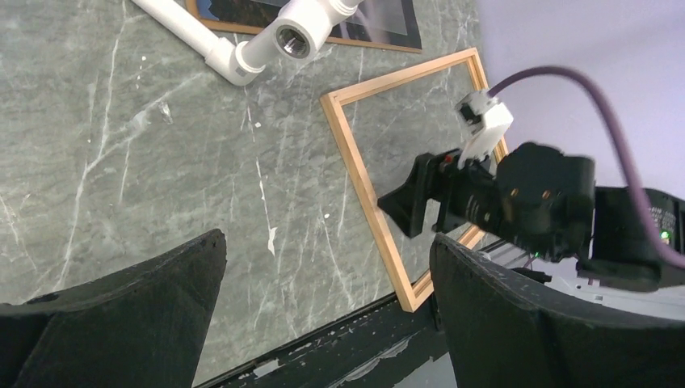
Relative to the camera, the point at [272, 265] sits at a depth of 40.1 centimeters.
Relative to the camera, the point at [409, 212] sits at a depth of 39.8 centimeters.
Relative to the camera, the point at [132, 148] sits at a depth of 32.0 centimeters.
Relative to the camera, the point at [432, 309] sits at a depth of 56.9 centimeters.
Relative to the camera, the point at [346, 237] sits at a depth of 47.4 centimeters.
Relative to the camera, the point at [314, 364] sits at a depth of 42.3 centimeters.
